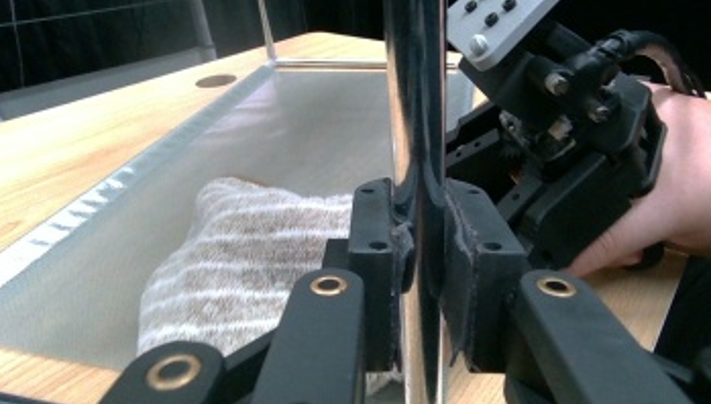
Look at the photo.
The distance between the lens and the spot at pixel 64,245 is 11.3 inches.
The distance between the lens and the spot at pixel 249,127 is 16.8 inches.
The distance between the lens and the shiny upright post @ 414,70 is 3.1 inches.
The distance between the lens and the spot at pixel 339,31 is 60.8 inches.
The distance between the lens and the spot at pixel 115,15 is 65.4 inches.
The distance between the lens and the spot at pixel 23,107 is 57.2 inches.
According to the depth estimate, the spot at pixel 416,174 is 3.4 inches from the camera.
